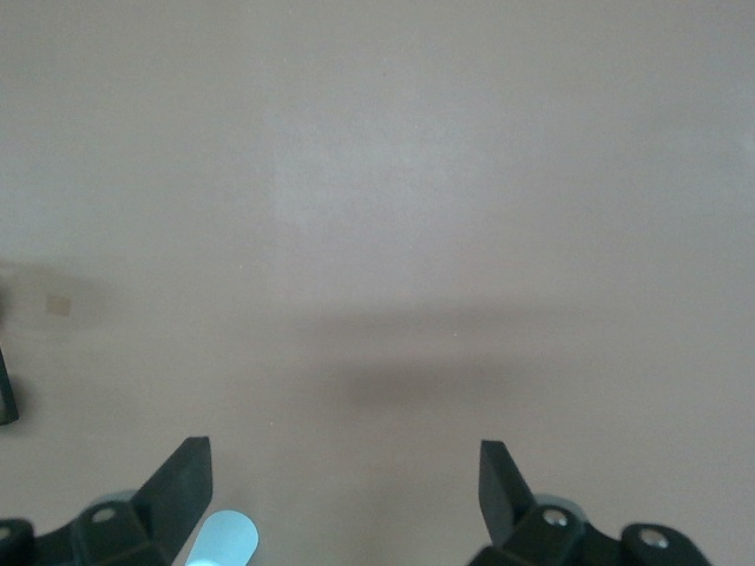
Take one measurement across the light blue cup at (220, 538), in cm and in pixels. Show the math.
Real span ≈ 7.4 cm
Endpoints: (197, 538), (257, 538)
Apparent span = 257 − 197 = 60 px
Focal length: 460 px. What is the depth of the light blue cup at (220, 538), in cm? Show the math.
Distance from the camera = focal length × real span / apparent span = 460 × 7.4 / 60 = 56.7 cm
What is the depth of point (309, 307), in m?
0.556
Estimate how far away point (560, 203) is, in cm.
53.3
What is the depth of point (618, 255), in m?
0.539
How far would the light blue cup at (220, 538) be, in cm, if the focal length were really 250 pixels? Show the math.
Distance from the camera = focal length × real span / apparent span = 250 × 7.4 / 60 = 30.8 cm
